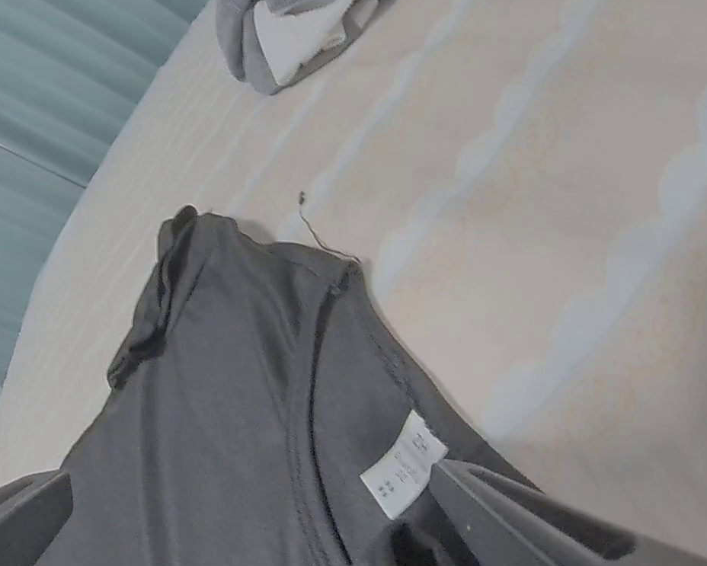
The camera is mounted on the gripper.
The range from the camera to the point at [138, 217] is four hundred fifty-seven millimetres.
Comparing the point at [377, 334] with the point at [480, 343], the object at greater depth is the point at [377, 334].
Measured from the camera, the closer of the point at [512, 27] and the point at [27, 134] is the point at [512, 27].
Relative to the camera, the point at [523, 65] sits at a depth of one hundred sixty-six millimetres.
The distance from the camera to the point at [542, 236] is one hundred thirty-eight millimetres.
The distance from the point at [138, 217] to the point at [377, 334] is four hundred twenty-seven millimetres.
